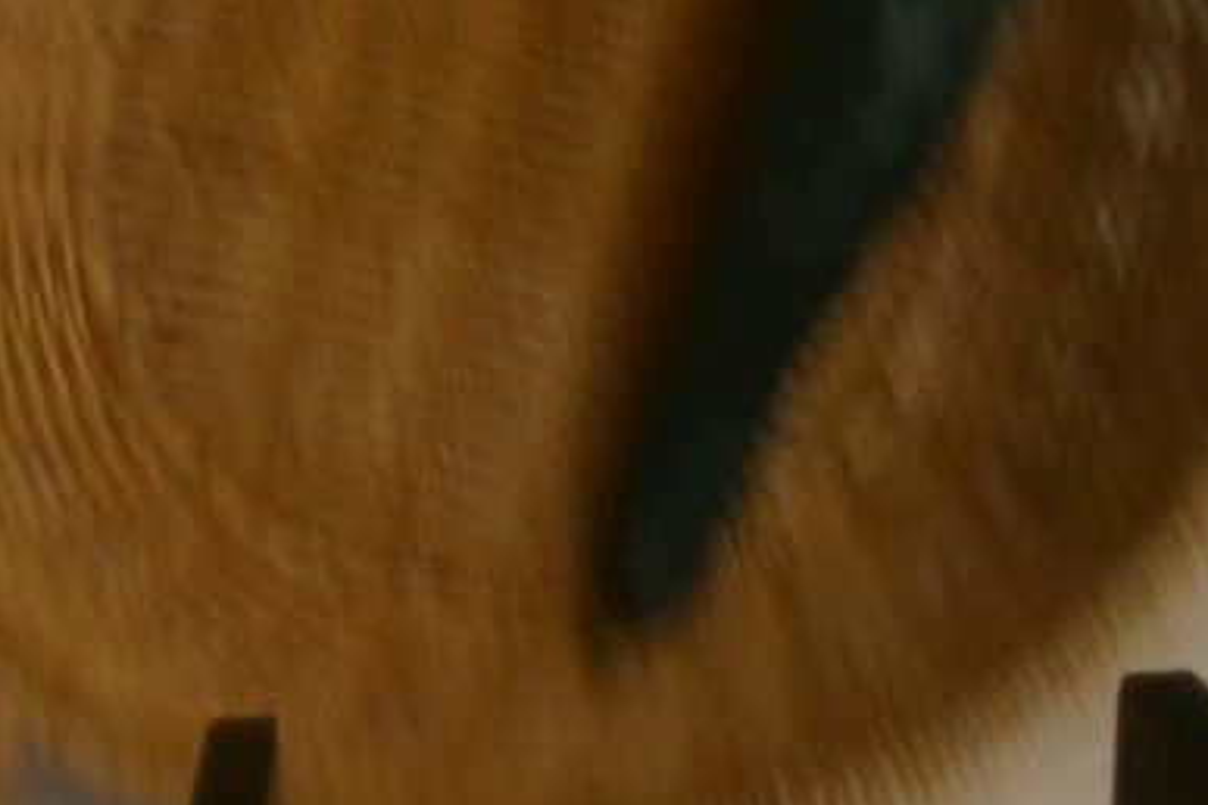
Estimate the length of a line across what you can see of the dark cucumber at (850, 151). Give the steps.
Actual size: about 3.4 cm
Endpoints: (738, 108), (922, 179)
Size in the image = sqrt((922 - 738)^2 + (179 - 108)^2) = 197 px
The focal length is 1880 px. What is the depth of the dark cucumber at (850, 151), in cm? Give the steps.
Distance from the camera = focal length * actual size / size in the image = 1880 * 3.4 / 197 = 32.4 cm
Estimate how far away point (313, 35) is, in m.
0.37
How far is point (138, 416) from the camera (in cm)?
34.9
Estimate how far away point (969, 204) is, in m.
0.34
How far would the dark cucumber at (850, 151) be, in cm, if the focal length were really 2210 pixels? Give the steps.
Distance from the camera = focal length * actual size / size in the image = 2210 * 3.4 / 197 = 38.1 cm
